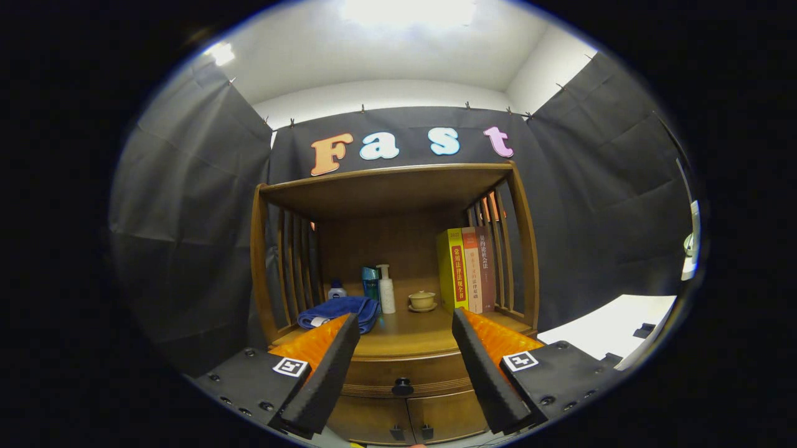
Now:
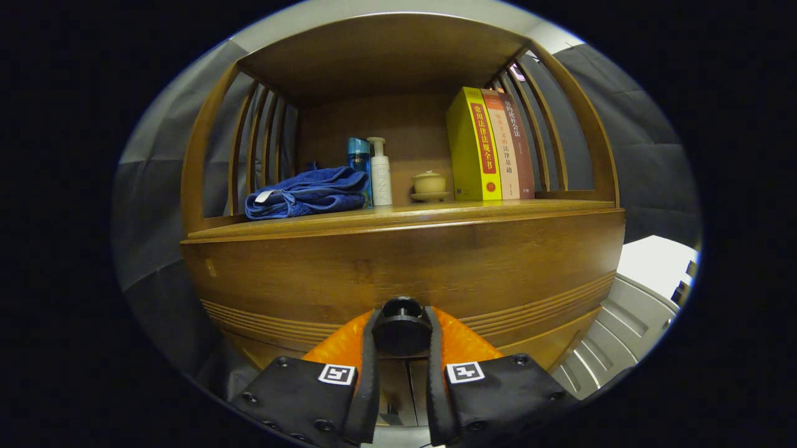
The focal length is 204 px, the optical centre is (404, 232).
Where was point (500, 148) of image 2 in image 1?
[470, 281]
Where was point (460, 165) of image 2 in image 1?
[443, 285]
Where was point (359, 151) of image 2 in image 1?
[371, 278]
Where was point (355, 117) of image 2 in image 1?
[364, 238]
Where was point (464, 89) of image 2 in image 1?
[448, 231]
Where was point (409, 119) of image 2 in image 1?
[407, 241]
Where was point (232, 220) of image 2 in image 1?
[291, 328]
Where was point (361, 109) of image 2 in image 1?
[369, 230]
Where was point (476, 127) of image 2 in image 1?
[453, 267]
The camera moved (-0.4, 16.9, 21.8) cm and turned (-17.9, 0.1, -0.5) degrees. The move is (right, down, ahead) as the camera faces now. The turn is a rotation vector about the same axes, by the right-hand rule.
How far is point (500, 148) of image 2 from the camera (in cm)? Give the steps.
Same point in image 1: (470, 281)
Lens distortion: too large to triangulate
Depth ≈ 32.4 cm
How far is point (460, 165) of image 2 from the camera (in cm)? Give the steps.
Same point in image 1: (443, 285)
Lens distortion: too large to triangulate
Depth ≈ 42.9 cm
